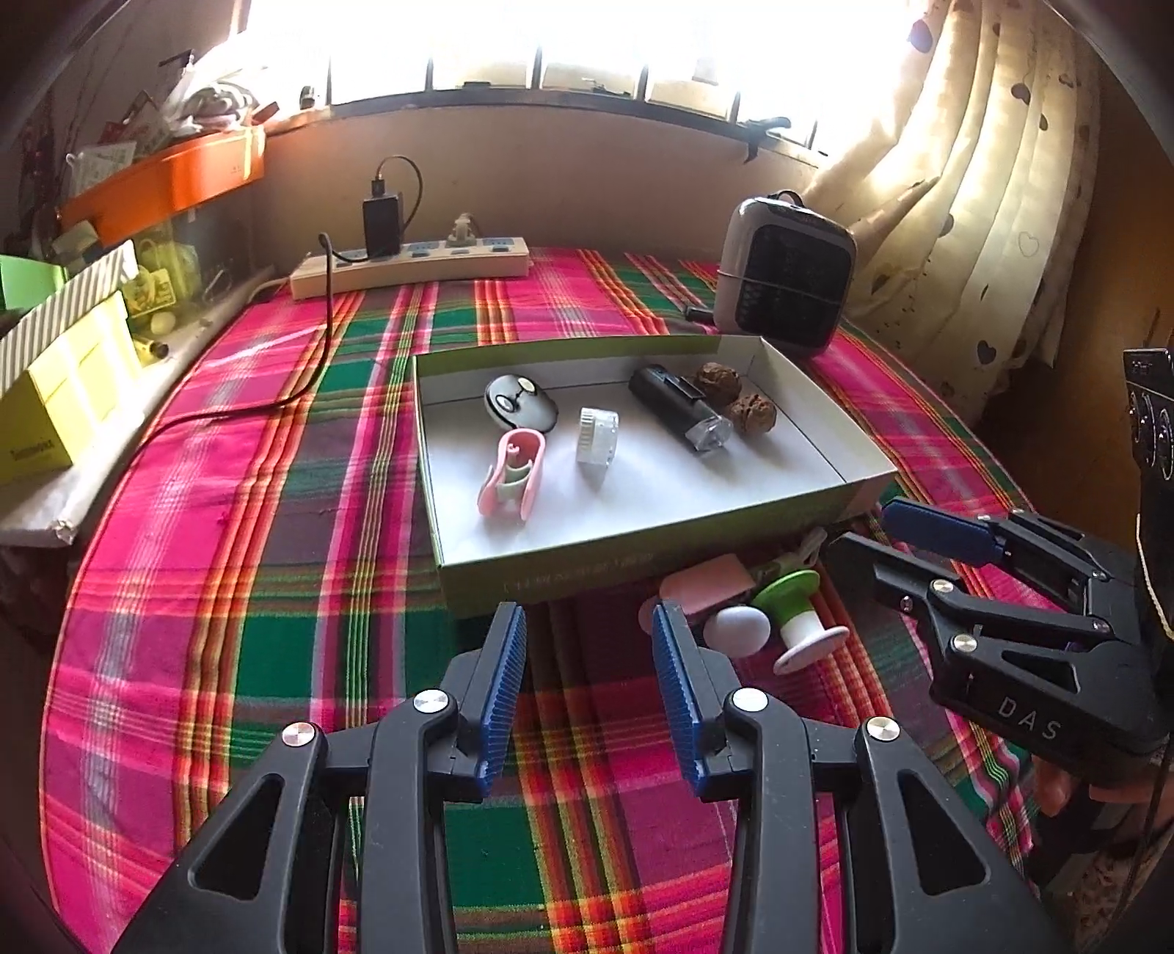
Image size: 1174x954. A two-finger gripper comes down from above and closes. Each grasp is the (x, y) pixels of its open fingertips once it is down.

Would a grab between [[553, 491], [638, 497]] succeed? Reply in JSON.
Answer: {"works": false, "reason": "misses"}

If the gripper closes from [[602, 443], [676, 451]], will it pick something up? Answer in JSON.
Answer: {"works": false, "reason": "finger_hits_object"}

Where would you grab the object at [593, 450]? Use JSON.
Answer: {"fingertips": [[555, 452], [633, 459]]}

